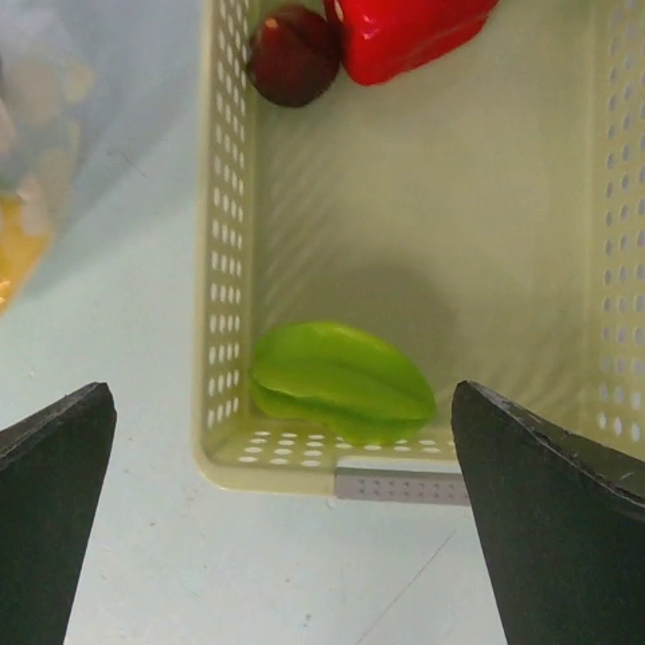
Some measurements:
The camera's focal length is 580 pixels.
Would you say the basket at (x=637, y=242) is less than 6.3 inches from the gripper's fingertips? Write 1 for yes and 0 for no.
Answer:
0
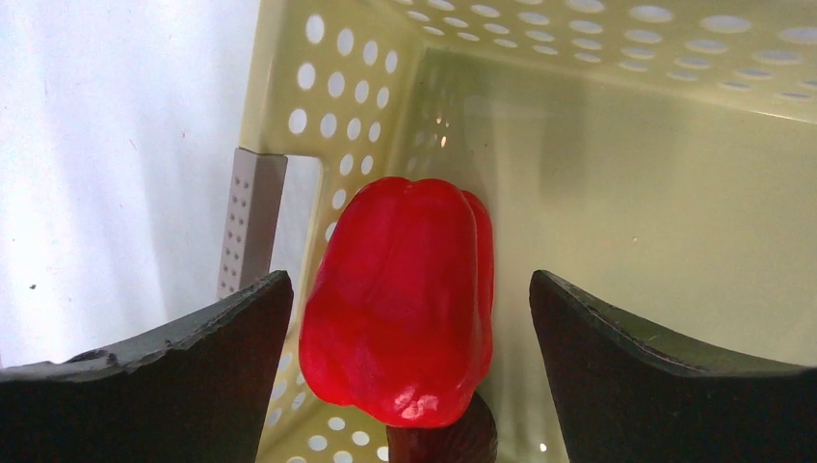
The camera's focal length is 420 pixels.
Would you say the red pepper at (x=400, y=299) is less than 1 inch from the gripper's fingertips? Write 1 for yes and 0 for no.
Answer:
1
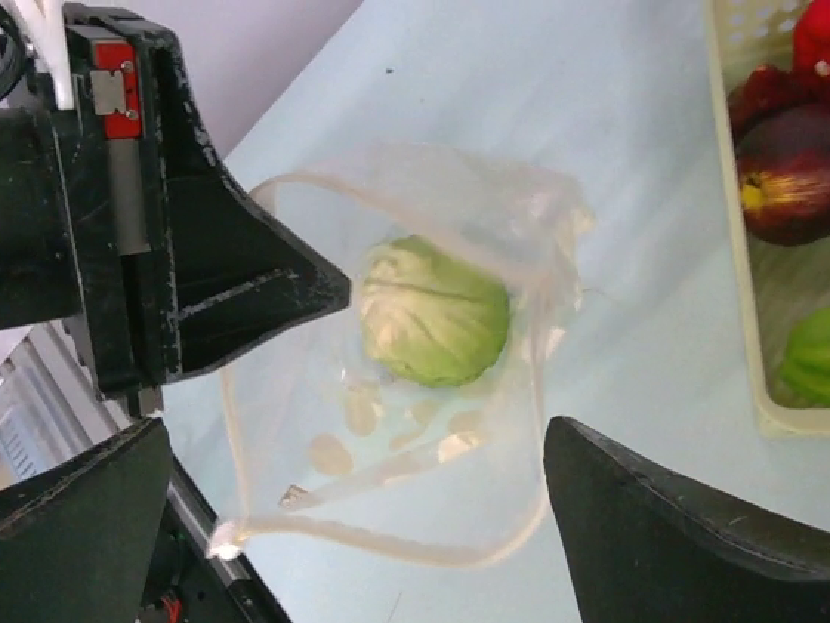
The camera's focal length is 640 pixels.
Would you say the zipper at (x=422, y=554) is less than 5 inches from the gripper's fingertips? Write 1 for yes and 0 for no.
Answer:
0
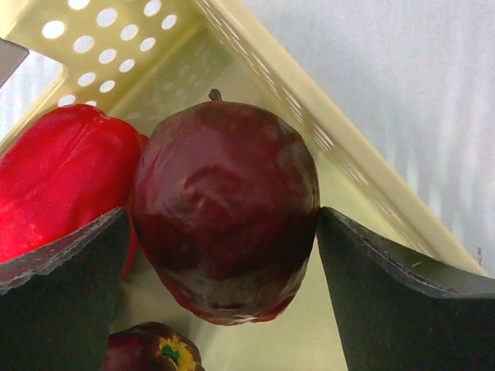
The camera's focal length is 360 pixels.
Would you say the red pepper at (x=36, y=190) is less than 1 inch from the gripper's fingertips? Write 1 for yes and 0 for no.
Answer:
0
